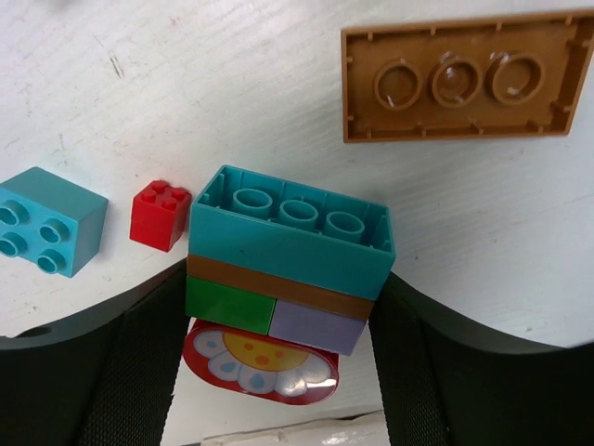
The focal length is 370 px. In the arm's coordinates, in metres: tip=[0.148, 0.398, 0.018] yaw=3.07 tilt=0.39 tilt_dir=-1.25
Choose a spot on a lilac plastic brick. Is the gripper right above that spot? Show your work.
Lilac plastic brick: pixel (300, 324)
Going straight down, the gripper lands at: (281, 268)
Offset right in the image ≈ 0.012 m
Offset up in the image ≈ -0.003 m
Image right, in the arm's axes = (cos(yaw), sin(yaw)) = (cos(3.07), sin(3.07)) = (-0.997, 0.072)
Image up, in the arm's axes = (-sin(yaw), cos(yaw)) = (-0.072, -0.997)
Move = offset right × image right + offset up × image up = 0.012 × (-0.997, 0.072) + (-0.003) × (-0.072, -0.997) = (-0.012, 0.004) m
Goal = tip + move = (0.148, 0.398) + (-0.012, 0.004) = (0.136, 0.402) m
Length of the move = √((-0.012)² + 0.004²) = 0.013 m
Lined up (within 0.02 m)? 0.013 < 0.02, so yes
